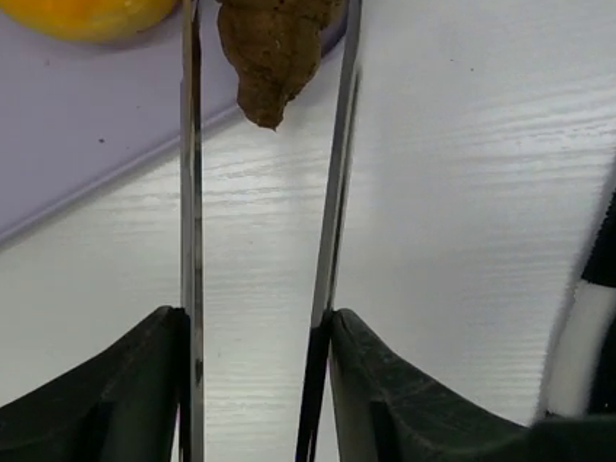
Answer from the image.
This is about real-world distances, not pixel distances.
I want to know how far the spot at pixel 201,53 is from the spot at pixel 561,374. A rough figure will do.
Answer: 20 centimetres
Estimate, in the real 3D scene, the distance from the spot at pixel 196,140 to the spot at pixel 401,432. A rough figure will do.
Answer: 20 centimetres
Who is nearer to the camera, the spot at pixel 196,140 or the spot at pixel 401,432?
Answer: the spot at pixel 401,432
